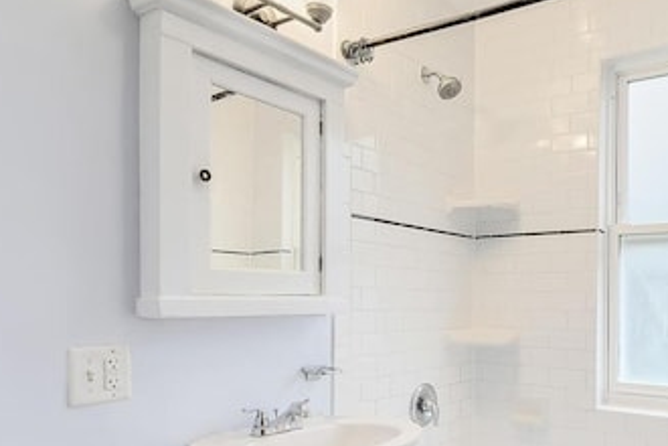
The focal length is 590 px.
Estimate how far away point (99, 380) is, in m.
1.348
